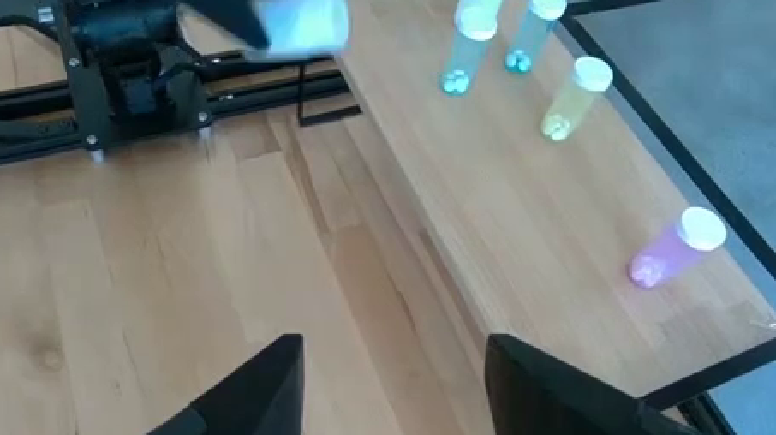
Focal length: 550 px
Suppose the picture is rotated 360 degrees. Which side of the gripper would the ribbed white cap at pixel (701, 228) then be on, right or left?
a: right b: left
a
Suppose the lens faces south horizontally: is the ribbed white cap at pixel (701, 228) more to the east or west of the image centre?
a: west b: east
a
